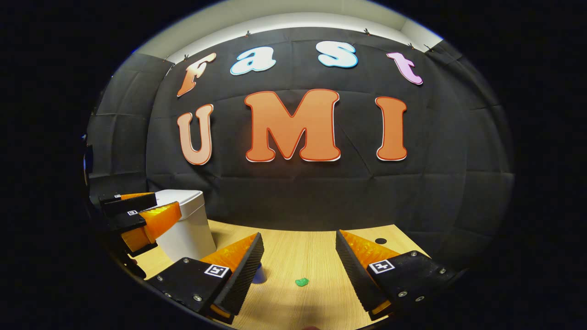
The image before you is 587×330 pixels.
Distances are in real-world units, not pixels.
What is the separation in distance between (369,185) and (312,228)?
1.119ft

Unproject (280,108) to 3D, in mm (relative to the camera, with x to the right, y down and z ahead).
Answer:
(-52, -272, 538)

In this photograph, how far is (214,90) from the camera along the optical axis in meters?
0.56

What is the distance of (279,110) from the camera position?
53.9 centimetres

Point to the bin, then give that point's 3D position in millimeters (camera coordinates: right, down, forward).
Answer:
[190, 227], at (-319, 204, 338)

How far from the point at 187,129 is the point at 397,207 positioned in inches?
46.09

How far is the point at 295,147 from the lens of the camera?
564 millimetres

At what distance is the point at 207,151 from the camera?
0.62 meters

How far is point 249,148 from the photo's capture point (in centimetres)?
59.3

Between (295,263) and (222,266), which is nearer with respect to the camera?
(222,266)

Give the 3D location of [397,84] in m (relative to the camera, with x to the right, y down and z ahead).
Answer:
(0.485, -0.451, 0.440)

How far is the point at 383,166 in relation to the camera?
530 mm

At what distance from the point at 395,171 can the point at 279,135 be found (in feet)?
1.73

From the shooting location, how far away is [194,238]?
0.35 m

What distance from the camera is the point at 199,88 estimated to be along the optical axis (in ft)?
1.85

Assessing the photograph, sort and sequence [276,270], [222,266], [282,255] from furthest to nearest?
[282,255] → [276,270] → [222,266]

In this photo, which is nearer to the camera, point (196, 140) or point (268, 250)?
point (268, 250)

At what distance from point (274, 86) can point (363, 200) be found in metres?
0.67
